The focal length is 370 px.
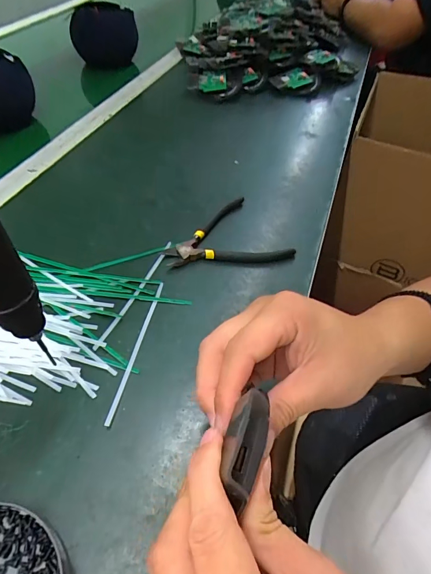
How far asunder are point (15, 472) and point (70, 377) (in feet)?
0.257

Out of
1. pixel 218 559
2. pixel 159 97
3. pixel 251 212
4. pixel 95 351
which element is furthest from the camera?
pixel 159 97

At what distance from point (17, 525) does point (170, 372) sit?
0.151 metres

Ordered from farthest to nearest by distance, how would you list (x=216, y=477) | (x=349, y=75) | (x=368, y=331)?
(x=349, y=75)
(x=368, y=331)
(x=216, y=477)

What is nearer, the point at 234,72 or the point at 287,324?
the point at 287,324

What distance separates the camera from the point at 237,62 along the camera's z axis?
727 mm

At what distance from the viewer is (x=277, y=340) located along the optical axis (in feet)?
0.716

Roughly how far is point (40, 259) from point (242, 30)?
621 mm

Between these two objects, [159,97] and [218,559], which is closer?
[218,559]

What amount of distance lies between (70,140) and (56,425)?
47.5 centimetres

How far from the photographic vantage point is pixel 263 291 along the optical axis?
401 millimetres

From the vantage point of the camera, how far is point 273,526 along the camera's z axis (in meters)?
0.171

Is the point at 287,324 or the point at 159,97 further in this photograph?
the point at 159,97

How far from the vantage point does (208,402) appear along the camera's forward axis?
221mm

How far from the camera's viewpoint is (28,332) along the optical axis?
25.0 cm

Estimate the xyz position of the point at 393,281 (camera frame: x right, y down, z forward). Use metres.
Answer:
(0.438, -0.013, 0.919)

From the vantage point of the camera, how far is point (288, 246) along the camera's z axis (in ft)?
1.451

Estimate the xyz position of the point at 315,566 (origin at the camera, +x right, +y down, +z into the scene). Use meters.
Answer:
(0.043, 0.120, 0.161)

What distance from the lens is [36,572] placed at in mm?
230

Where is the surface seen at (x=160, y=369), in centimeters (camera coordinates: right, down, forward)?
(-5.0, 7.5, 33.8)

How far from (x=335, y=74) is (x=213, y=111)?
0.294 m

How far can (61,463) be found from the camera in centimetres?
28.3

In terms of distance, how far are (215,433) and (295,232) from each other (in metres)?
0.331
